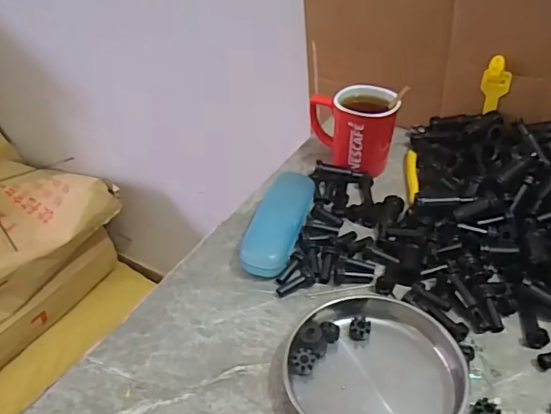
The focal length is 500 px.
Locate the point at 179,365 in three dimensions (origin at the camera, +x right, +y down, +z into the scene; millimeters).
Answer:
(-82, 135, 426)

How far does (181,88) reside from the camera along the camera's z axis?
41.47 inches

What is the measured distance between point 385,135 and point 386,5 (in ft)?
0.589

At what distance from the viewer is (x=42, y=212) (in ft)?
3.917

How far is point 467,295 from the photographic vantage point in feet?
1.510

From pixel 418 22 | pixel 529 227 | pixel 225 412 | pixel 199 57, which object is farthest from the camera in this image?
pixel 199 57

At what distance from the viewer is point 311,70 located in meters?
0.766

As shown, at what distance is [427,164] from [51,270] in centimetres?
86.3

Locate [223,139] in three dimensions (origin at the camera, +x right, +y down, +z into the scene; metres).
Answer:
(-0.112, -0.145, 1.091)

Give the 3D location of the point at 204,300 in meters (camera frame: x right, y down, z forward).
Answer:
(-0.068, 0.090, 0.481)

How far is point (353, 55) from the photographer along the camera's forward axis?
0.719 metres

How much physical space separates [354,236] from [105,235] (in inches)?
37.08

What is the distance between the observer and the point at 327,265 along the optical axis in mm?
500

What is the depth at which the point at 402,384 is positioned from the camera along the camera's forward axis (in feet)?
1.394

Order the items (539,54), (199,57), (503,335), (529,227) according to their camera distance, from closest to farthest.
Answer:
(503,335) → (529,227) → (539,54) → (199,57)

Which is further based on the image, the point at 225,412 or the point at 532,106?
the point at 532,106

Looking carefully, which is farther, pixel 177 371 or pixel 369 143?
pixel 369 143

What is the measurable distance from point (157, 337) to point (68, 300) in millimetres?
884

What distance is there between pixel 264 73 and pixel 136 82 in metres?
0.268

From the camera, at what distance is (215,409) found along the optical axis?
0.393m

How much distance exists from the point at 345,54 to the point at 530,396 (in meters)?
0.502

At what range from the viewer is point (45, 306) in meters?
1.150

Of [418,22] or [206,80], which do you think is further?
[206,80]
